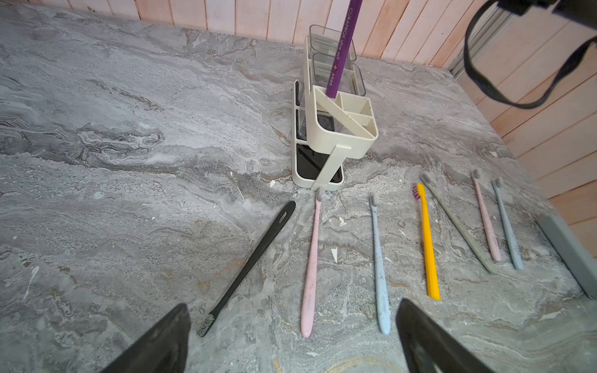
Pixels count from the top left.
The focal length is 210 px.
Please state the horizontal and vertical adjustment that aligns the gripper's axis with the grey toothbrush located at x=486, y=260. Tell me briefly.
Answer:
The gripper should go 0.312 metres right and 0.159 metres down.
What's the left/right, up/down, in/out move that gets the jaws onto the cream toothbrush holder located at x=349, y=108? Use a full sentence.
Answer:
Your fingertips get to the cream toothbrush holder located at x=349, y=108 if you move the hand 0.073 metres right, 0.055 metres up and 0.224 metres forward.
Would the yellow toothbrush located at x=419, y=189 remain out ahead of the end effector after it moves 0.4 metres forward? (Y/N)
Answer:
N
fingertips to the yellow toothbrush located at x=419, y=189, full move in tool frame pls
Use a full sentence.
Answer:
It's 0.221 metres right, 0.075 metres down and 0.264 metres forward in the gripper's frame.
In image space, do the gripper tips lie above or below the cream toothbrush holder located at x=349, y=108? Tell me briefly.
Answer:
In the photo, the gripper tips are below the cream toothbrush holder located at x=349, y=108.
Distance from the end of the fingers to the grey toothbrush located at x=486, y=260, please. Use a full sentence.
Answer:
The grey toothbrush located at x=486, y=260 lies roughly 0.399 metres from the fingertips.
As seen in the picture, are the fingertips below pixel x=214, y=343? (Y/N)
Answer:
N.
